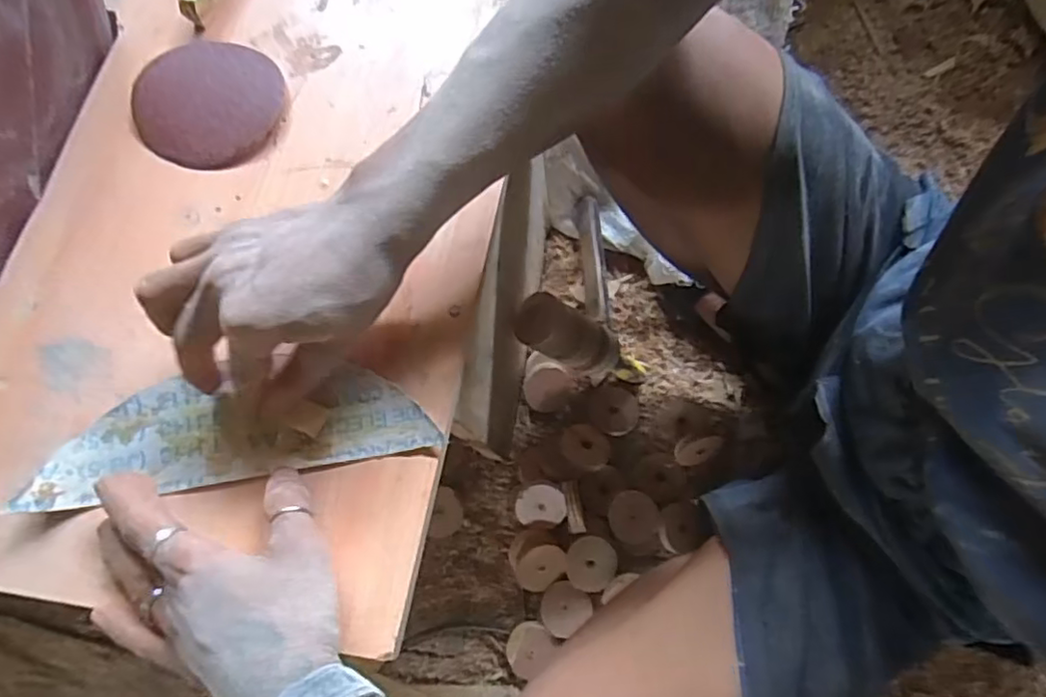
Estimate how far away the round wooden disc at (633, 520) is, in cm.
61.3
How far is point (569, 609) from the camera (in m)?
0.595
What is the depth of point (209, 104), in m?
0.405
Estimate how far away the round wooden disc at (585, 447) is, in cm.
63.8
